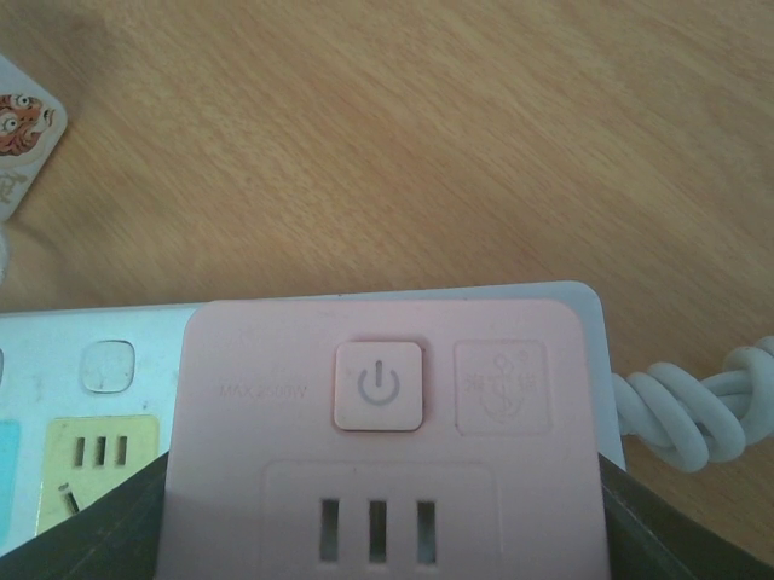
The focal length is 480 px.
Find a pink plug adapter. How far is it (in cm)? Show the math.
Location: (402, 438)
Edges: (172, 439), (594, 439)
Size in pixels = 594 - 172 = 422 px
Physical size ≈ 5.9 cm
Depth = focal length × physical size / size in pixels = 480 × 5.9 / 422 = 6.7 cm
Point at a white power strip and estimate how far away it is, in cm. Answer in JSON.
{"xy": [44, 344], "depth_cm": 14.2}
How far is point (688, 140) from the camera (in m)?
0.173
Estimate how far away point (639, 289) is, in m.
0.162
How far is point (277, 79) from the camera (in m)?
0.193
